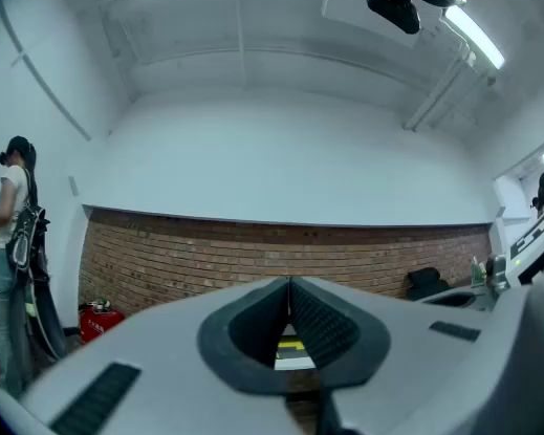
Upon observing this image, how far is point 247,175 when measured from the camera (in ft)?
3.911

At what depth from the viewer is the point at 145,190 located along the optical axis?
45.31 inches

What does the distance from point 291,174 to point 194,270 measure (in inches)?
41.27

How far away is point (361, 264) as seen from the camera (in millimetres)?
1149

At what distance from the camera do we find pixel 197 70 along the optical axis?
135.2 centimetres

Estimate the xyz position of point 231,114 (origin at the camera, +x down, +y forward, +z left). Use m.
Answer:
(-1.024, 1.391, 0.433)

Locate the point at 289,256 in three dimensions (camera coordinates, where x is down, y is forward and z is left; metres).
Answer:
(0.292, 1.169, -0.130)

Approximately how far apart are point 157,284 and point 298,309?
1421mm

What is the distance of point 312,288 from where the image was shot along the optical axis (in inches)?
3.61

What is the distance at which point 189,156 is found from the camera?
4.064 ft

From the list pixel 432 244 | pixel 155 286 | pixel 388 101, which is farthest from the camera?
pixel 388 101

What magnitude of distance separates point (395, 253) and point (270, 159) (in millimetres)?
1376

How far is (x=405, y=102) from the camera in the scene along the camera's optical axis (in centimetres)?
134.7

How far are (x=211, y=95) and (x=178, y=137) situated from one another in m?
0.698

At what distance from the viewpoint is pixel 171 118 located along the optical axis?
1.384 metres

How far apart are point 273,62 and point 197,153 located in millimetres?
1286

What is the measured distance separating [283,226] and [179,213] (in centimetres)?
78.8

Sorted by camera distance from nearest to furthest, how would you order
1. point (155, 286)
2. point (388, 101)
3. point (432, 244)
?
point (155, 286)
point (432, 244)
point (388, 101)

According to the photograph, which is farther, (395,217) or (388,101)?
(388,101)

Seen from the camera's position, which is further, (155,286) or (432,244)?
(432,244)

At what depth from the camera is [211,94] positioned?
1.499m

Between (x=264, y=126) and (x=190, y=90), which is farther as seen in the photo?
(x=190, y=90)

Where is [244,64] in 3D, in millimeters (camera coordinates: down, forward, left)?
(-1621, 1250, 335)
